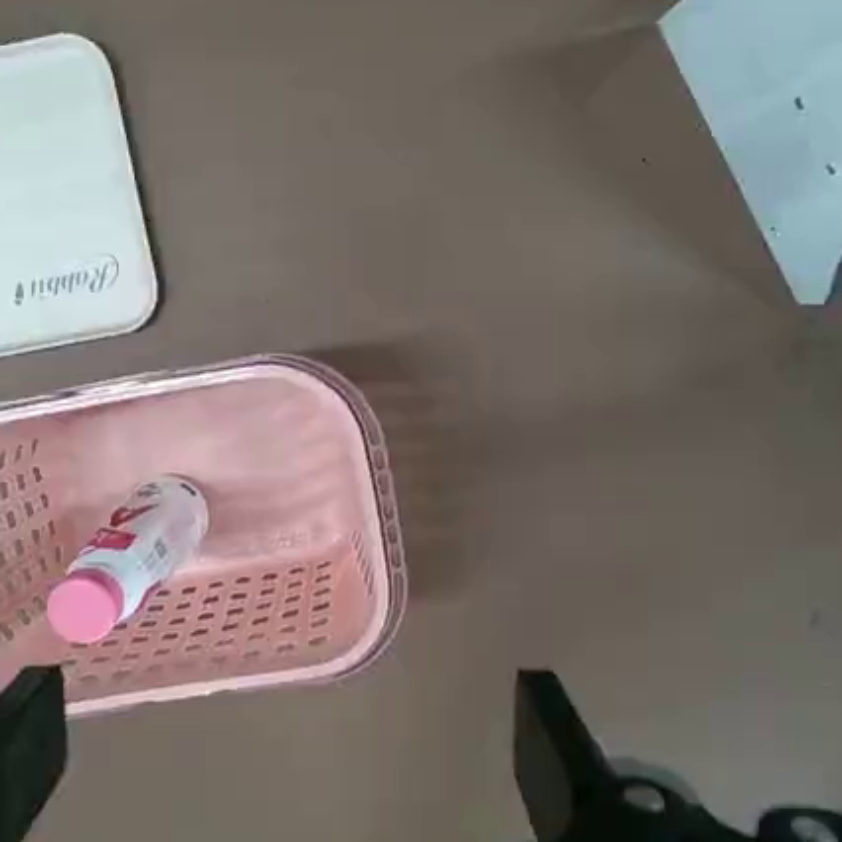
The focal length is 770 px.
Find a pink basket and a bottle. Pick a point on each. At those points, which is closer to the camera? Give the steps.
Pink basket: at (289, 597), depth ≈ 56.2 cm
Bottle: at (155, 530), depth ≈ 49.9 cm
Comparison: 49.9 < 56.2
Closer: bottle
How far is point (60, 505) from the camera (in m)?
0.612
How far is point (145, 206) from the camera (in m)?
0.584
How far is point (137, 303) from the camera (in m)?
0.594
